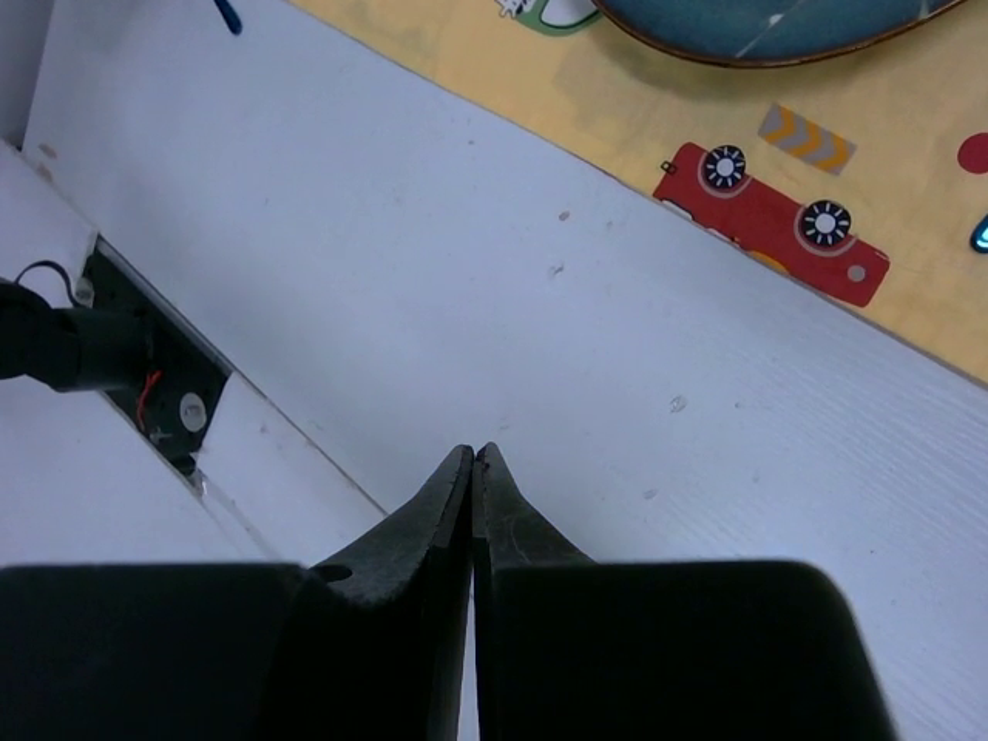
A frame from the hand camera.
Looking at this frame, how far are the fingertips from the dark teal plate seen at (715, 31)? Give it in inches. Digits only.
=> 8.2
